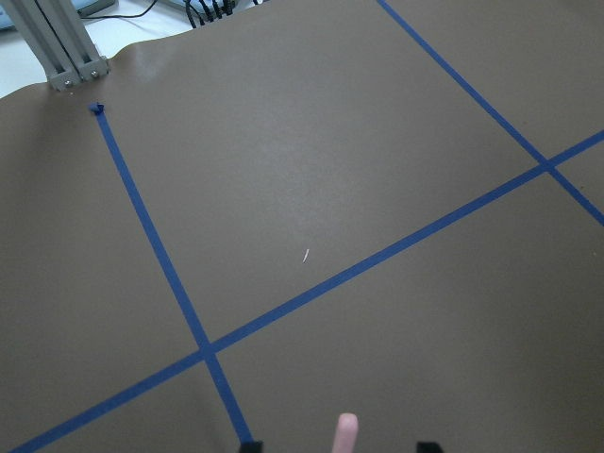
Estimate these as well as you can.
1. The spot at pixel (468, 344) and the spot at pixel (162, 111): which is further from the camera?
The spot at pixel (162, 111).
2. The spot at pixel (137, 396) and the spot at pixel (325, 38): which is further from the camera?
The spot at pixel (325, 38).
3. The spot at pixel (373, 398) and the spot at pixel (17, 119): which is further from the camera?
The spot at pixel (17, 119).
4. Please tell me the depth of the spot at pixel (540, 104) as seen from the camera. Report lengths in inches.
19.9 inches.
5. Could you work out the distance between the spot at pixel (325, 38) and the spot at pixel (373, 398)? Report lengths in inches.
17.4 inches.
